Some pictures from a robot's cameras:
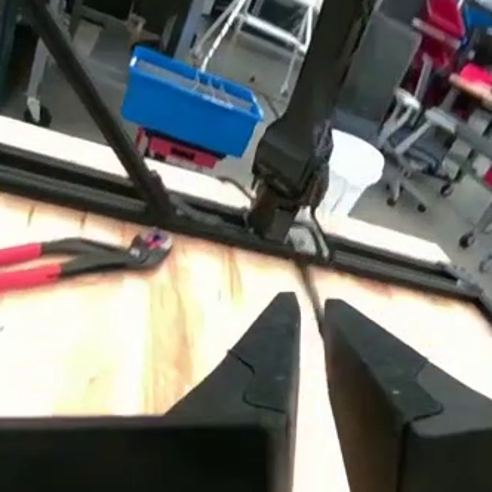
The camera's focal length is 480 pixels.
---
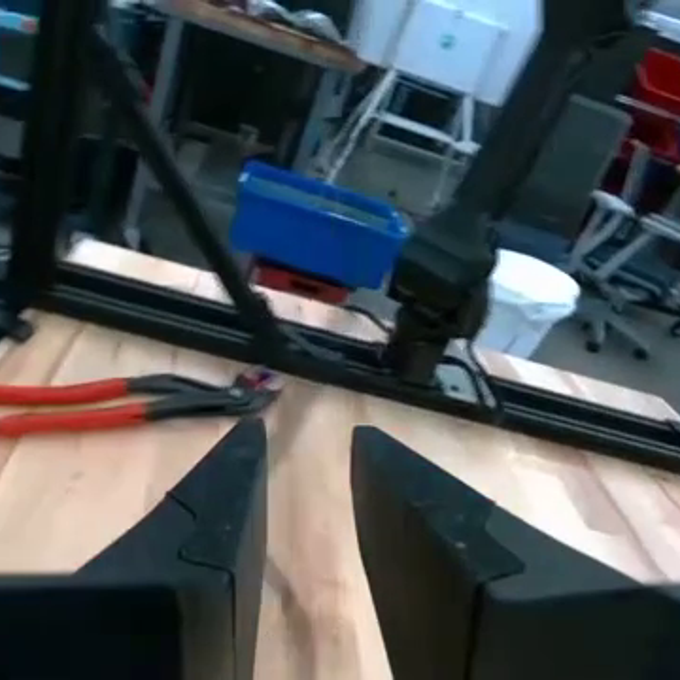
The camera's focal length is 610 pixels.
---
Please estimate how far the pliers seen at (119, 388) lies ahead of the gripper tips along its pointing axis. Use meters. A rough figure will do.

0.32 metres

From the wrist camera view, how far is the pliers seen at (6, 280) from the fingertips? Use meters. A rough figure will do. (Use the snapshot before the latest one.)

0.35 metres

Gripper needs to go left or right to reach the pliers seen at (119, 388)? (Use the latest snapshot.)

Left

